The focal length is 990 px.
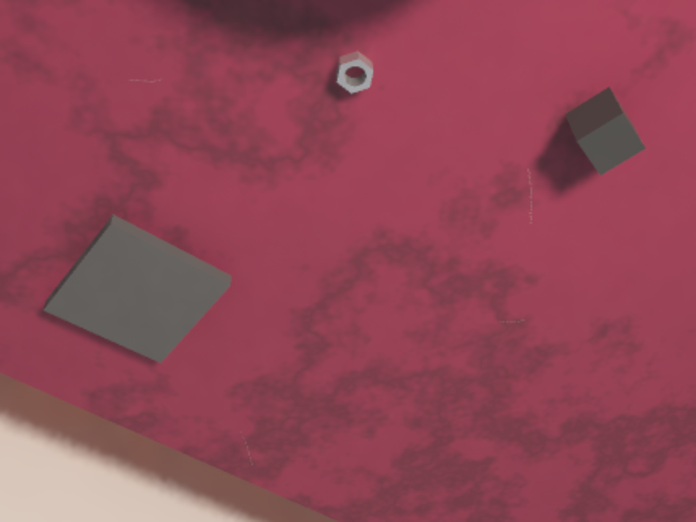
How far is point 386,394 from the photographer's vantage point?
2.061ft

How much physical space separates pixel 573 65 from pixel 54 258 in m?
0.291

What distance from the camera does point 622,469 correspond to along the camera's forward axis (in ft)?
2.275

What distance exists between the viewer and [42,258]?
544mm

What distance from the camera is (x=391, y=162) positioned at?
1.699 ft

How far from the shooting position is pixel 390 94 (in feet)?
1.616

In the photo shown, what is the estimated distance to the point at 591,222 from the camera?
0.551 meters

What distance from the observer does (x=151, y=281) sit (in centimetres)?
54.8

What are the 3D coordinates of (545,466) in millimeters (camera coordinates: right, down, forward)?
(140, 145, 685)

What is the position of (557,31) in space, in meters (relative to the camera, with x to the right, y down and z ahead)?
(0.102, -0.111, 0.476)

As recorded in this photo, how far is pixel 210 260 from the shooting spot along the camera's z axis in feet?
1.809

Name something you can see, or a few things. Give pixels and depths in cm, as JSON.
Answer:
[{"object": "nut", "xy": [359, 81], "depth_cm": 48.2}, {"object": "block", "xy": [604, 132], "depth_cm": 48.2}, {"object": "tile", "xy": [137, 290], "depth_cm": 55.1}]
